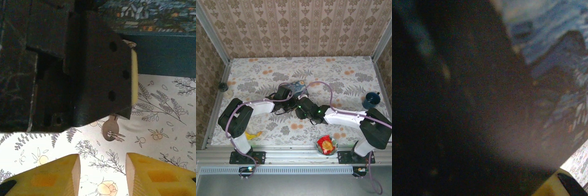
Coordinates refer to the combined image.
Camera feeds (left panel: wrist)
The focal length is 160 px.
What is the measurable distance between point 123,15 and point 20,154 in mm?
173

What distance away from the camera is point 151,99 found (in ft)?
0.55

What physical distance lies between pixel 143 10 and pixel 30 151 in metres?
0.17

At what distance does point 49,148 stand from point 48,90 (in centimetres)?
12.4

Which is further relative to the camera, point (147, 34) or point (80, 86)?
point (147, 34)

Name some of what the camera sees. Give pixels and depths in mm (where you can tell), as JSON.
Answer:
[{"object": "blue tin", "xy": [167, 49], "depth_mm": 116}, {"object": "key", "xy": [111, 128]}]

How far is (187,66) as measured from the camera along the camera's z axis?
0.14 m

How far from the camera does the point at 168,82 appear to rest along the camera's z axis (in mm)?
166

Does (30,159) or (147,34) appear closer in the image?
(147,34)

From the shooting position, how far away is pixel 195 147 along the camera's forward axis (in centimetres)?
14.8

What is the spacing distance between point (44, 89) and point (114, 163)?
0.389ft

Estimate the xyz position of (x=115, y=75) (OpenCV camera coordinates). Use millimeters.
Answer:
(9, -12, 89)

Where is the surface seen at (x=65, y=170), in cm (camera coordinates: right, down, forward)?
(-1.4, 3.2, 7.1)

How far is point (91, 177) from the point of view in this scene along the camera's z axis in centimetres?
16.1

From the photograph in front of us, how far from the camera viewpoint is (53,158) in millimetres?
173

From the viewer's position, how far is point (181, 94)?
6.34 inches

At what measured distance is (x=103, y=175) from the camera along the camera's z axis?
15.9cm

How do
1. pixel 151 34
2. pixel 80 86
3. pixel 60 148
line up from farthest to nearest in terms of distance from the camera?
pixel 60 148, pixel 151 34, pixel 80 86
